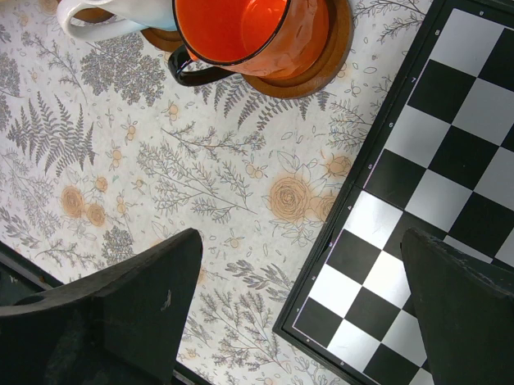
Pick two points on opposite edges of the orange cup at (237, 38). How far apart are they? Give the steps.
True size ~ 10.3 cm
Edges: (184, 38), (326, 38)
Size in the image = 326 - 184 = 142 px
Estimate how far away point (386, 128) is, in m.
0.270
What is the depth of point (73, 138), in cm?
41.7
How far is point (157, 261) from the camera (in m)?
0.105
